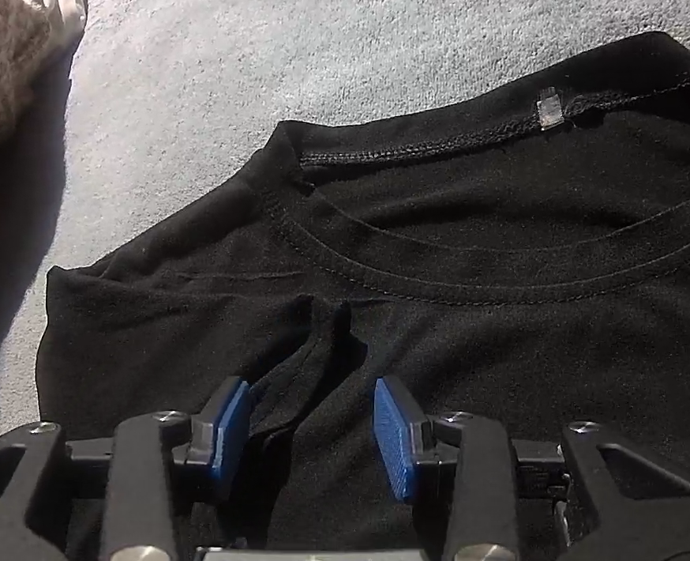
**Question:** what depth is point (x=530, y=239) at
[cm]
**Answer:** approximately 19.4 cm

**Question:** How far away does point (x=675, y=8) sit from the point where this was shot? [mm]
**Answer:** approximately 202 mm

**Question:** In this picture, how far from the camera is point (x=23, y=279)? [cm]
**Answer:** approximately 31.8 cm

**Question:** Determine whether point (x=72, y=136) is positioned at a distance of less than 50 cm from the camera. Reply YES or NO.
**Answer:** YES

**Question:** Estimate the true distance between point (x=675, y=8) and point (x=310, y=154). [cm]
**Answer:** approximately 17.3 cm

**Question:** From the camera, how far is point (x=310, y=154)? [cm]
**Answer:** approximately 24.6 cm

